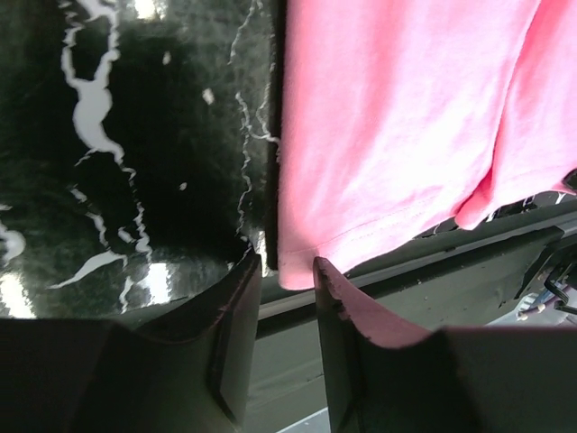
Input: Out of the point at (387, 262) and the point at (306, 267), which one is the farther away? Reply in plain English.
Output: For the point at (387, 262) versus the point at (306, 267), the deeper object is the point at (387, 262).
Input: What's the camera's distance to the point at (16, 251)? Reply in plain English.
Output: In this image, the depth of the point at (16, 251) is roughly 10 centimeters.
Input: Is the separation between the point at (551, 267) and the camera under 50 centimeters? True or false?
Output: True
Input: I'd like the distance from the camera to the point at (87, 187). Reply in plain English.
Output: In this image, the depth of the point at (87, 187) is roughly 10 centimeters.
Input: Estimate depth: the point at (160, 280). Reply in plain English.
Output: From the lens, the point at (160, 280) is about 13 centimeters away.
